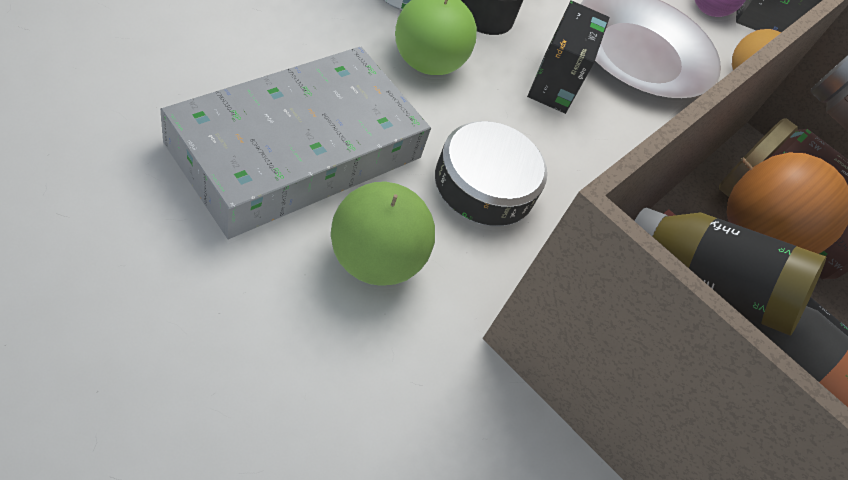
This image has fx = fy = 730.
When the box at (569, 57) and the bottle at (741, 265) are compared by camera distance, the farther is the box.
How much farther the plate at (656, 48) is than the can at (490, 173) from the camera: 194 mm.
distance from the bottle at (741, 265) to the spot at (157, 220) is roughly 373 mm
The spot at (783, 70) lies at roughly 603 mm from the camera.
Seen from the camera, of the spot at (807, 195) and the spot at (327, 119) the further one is the spot at (327, 119).
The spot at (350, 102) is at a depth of 558 mm.
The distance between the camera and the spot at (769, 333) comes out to 417 mm.
